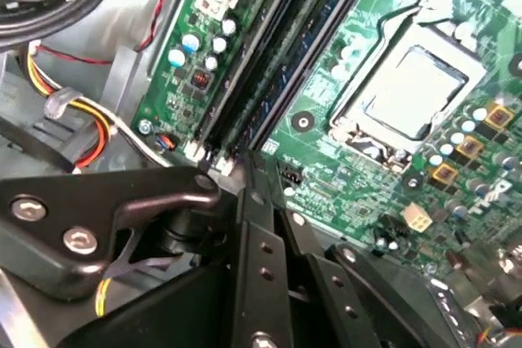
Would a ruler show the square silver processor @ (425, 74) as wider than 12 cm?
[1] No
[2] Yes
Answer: [1] No
